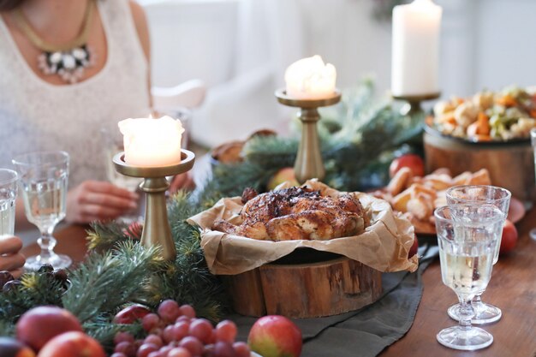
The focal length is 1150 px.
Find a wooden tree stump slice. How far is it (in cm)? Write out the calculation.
Location: (305, 288)
Endpoints: (229, 293), (380, 284)
Size in the image = √((380 − 229)² + (293 − 284)²) = 151 px
Actual size ≈ 19.2 cm
Distance from the camera = focal length × actual size ÷ size in the image = 1150 × 19.2 ÷ 151 = 146.2 cm
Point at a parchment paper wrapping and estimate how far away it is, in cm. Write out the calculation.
Location: (359, 248)
Endpoints: (201, 240), (412, 238)
Size in the image = √((412 − 201)² + (240 − 238)²) = 211 px
Actual size ≈ 26.7 cm
Distance from the camera = focal length × actual size ÷ size in the image = 1150 × 26.7 ÷ 211 = 145.5 cm
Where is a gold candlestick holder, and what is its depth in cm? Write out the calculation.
Location: (156, 199)
Endpoints: (153, 167), (162, 257)
Size in the image = √((162 − 153)² + (257 − 167)²) = 90 px
Actual size ≈ 11.3 cm
Distance from the camera = focal length × actual size ÷ size in the image = 1150 × 11.3 ÷ 90 = 144.4 cm
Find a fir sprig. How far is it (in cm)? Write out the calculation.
Location: (110, 280)
Endpoints: (66, 308), (156, 249)
Size in the image = √((156 − 66)² + (308 − 249)²) = 108 px
Actual size ≈ 12.5 cm
Distance from the camera = focal length × actual size ÷ size in the image = 1150 × 12.5 ÷ 108 = 133.1 cm
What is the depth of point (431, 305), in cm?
149.9
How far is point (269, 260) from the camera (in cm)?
142.3
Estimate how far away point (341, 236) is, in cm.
145.0
